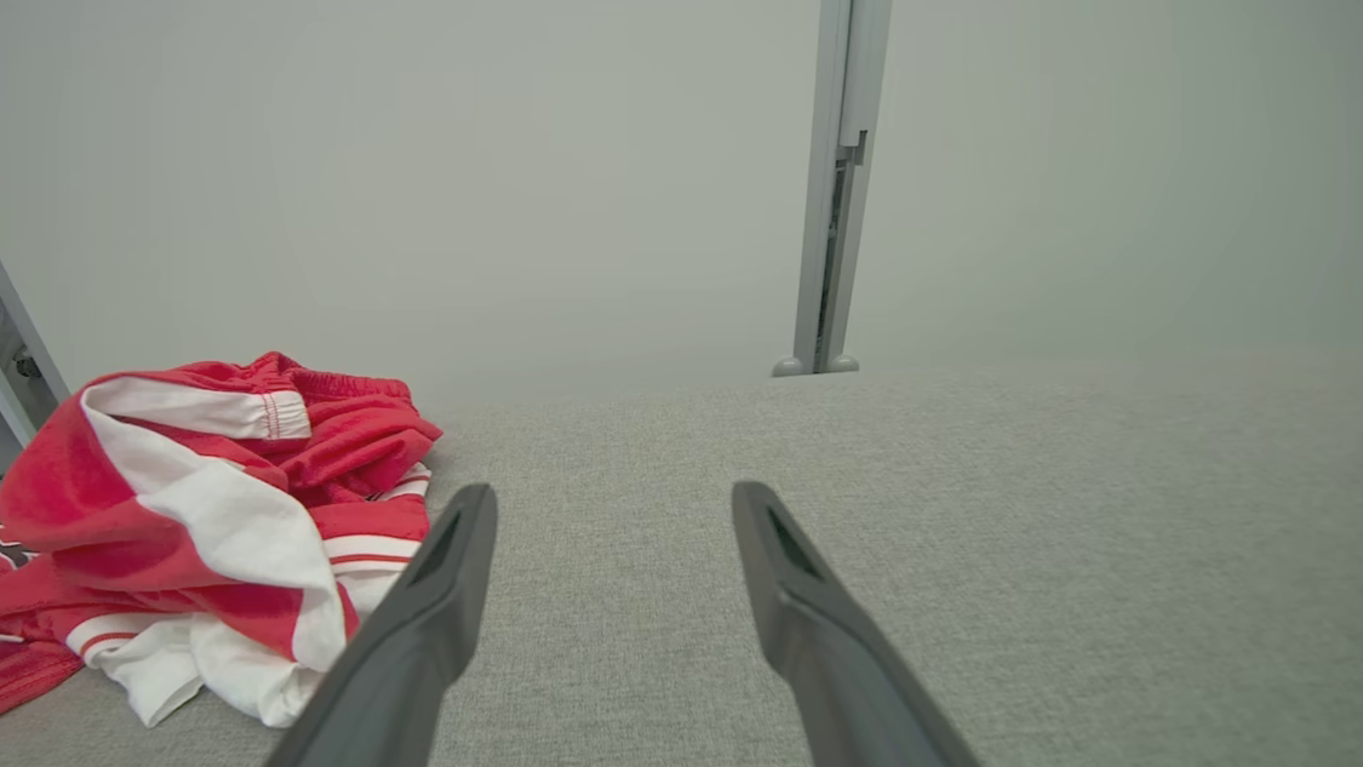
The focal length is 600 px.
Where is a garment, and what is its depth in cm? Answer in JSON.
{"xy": [189, 548], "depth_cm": 20.0}
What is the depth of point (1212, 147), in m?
0.666
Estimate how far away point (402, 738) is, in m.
0.068
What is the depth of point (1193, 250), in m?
0.732
